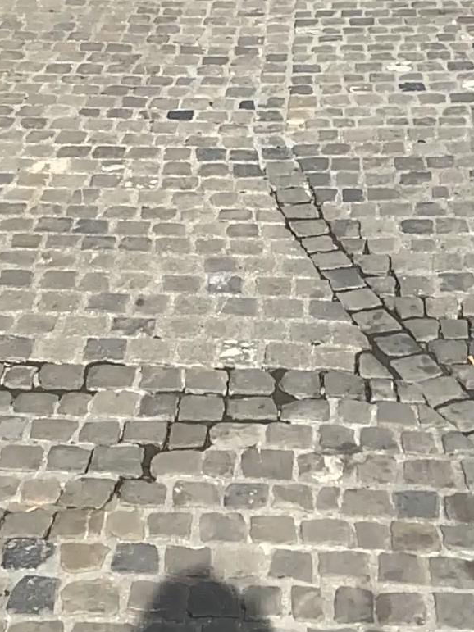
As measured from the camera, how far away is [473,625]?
2.26 meters

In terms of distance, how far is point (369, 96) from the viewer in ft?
14.4

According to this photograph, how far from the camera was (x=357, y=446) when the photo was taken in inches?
106

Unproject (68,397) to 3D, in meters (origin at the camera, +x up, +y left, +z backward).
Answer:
(-0.17, 0.36, -2.85)

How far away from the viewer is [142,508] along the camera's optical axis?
2.52 metres

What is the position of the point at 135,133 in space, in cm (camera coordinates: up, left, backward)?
(58, 32, -413)

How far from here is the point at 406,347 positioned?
3031mm

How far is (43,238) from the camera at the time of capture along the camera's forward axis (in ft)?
11.5

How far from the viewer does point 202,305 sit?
320cm

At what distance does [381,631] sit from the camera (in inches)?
88.6

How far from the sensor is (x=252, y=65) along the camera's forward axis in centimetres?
465

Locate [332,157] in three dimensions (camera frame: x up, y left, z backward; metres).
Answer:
(0.48, -0.29, -3.95)
